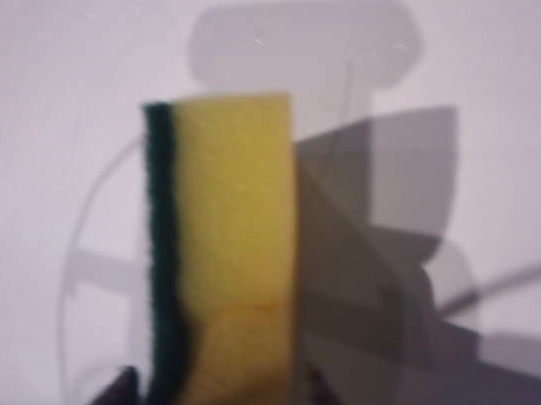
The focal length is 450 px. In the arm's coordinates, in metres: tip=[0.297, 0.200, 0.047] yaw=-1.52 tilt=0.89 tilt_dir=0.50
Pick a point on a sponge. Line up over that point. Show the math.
Sponge: at (226, 252)
Where the gripper would land: (224, 365)
Offset right in the picture ≈ 0.006 m
Offset up in the picture ≈ 0.023 m
Picture right, in the arm's axes = (cos(yaw), sin(yaw)) = (cos(-1.52), sin(-1.52)) = (0.051, -0.999)
Picture up, in the arm's axes = (-sin(yaw), cos(yaw)) = (0.999, 0.051)
Move = offset right · picture right + offset up · picture up = 0.006 · (0.051, -0.999) + 0.023 · (0.999, 0.051) = (0.023, -0.005) m
Target = tip + move = (0.297, 0.200) + (0.023, -0.005) = (0.320, 0.195) m
Distance to move = √(0.023² + (-0.005)²) = 0.024 m
Lined up already (within 0.02 m)? 0.024 ≥ 0.02, so no
